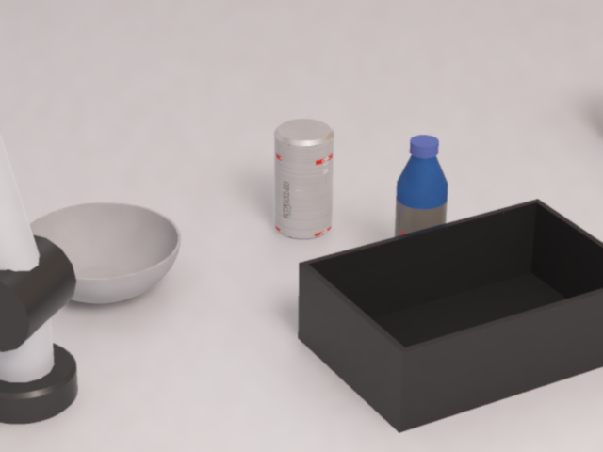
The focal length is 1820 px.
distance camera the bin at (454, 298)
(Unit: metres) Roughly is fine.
The bin at (454, 298) sits about 1.9 metres away.
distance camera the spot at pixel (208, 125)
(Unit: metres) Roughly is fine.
The spot at pixel (208, 125) sits about 2.3 metres away.
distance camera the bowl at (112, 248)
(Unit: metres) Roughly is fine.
The bowl at (112, 248) sits about 2.0 metres away.
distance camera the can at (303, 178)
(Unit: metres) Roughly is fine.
The can at (303, 178) sits about 2.0 metres away.
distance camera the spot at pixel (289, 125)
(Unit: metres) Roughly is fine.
The spot at pixel (289, 125) sits about 2.0 metres away.
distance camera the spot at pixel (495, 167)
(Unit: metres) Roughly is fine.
The spot at pixel (495, 167) sits about 2.2 metres away.
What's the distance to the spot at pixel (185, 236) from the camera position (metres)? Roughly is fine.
Estimated at 2.0 metres.
